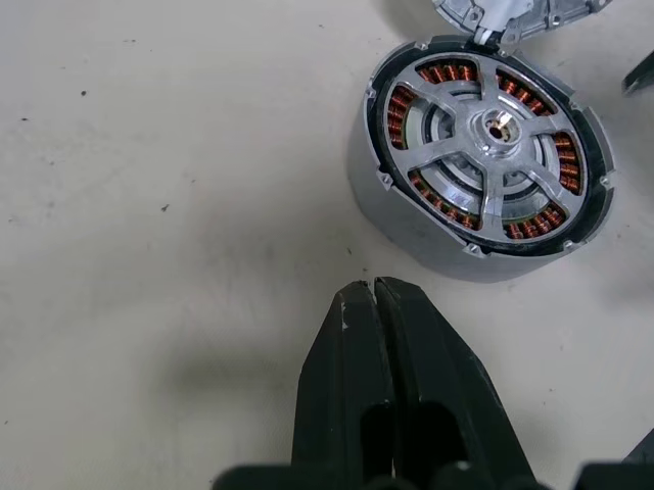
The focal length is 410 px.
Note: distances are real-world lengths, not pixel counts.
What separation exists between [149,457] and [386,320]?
7.7cm

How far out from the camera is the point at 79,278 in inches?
4.68

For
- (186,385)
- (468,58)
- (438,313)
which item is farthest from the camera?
(468,58)

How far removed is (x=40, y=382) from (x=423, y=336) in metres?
0.103

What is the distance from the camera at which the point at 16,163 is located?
12.8 cm

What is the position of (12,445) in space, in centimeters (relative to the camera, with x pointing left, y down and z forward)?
(8.0, 5.0, 10.1)

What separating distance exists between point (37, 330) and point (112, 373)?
0.081 feet

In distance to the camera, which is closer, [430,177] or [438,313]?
[438,313]

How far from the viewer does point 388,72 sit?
0.464 feet

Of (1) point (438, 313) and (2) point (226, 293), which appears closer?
(1) point (438, 313)

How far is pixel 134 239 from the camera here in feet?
0.416

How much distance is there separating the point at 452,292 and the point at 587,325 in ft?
0.186

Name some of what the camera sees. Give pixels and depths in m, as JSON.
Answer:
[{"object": "motor housing", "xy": [409, 231], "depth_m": 0.134}]

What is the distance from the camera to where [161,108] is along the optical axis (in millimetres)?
145

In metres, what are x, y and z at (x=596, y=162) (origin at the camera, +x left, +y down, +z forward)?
(-0.099, -0.031, 0.146)

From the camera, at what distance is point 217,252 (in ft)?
0.428

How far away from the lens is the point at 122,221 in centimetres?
12.8

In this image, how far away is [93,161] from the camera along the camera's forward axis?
0.134 metres
